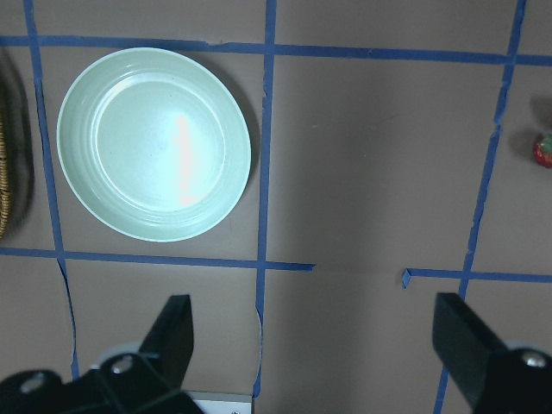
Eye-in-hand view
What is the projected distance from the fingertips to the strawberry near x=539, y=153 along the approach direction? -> Ignoring sideways offset, the strawberry near x=539, y=153 is ahead of the fingertips along the gripper's pointing direction by 263 millimetres.
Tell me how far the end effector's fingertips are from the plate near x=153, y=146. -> The plate near x=153, y=146 sits 318 millimetres from the gripper's fingertips.
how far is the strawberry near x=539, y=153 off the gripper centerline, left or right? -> With respect to the gripper tips, the lateral displacement of the strawberry near x=539, y=153 is 240 millimetres right.
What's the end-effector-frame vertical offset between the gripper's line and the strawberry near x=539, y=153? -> The gripper's vertical error to the strawberry near x=539, y=153, expressed in its own frame, is 39 millimetres up.
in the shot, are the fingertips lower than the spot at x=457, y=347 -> No.
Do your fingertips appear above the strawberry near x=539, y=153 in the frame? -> No.
